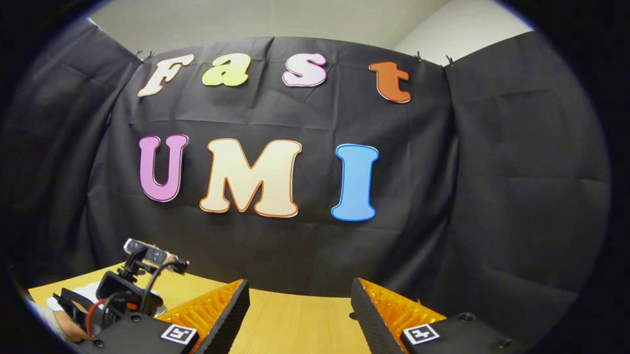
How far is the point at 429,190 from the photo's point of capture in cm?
73.0

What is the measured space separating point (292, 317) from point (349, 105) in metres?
0.911

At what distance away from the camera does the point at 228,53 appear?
0.838m

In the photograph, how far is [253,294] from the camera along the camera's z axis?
2.016ft

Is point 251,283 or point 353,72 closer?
point 251,283

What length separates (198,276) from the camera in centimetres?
66.0

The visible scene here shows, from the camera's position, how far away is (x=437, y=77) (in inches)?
33.02

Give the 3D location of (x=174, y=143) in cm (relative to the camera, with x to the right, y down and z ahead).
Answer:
(-57.6, -17.6, 70.3)

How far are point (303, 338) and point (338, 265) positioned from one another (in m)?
0.347

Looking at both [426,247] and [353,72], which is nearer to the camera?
[426,247]

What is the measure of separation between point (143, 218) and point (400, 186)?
109.4 cm

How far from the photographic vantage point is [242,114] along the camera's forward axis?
2.536 feet

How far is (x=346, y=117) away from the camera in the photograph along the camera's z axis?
2.623 ft

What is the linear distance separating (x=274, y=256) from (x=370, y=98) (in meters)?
0.823

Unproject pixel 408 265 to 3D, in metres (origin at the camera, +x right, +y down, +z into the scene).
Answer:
(0.390, 0.397, 0.715)

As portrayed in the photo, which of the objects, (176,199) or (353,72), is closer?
(176,199)

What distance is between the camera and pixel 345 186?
2.432 feet

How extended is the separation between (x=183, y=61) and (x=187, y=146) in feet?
2.183

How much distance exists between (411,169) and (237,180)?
0.667 metres

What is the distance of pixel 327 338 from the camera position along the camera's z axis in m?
0.396

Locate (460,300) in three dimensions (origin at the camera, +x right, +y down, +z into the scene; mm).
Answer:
(612, 541, 533)
